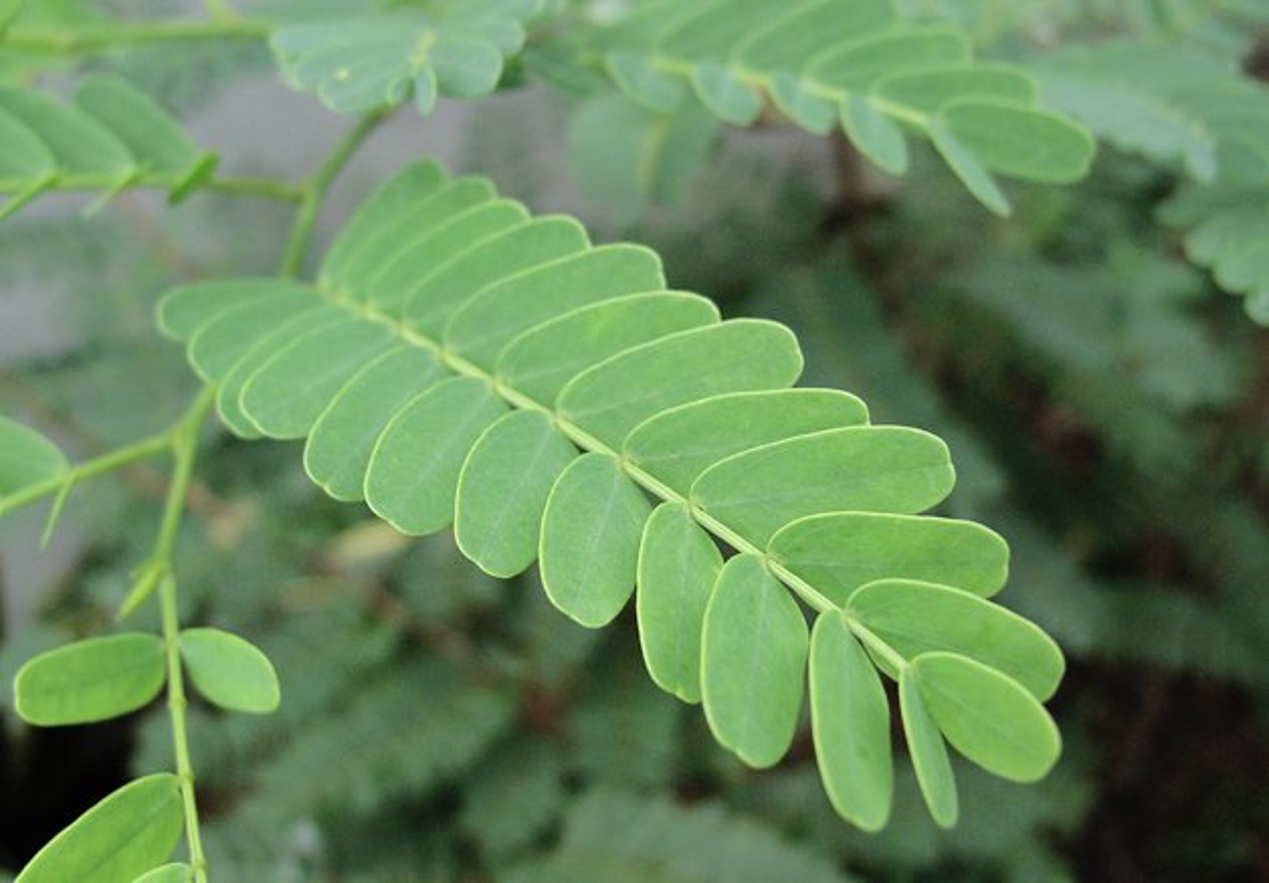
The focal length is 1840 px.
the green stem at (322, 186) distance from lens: 6 inches.
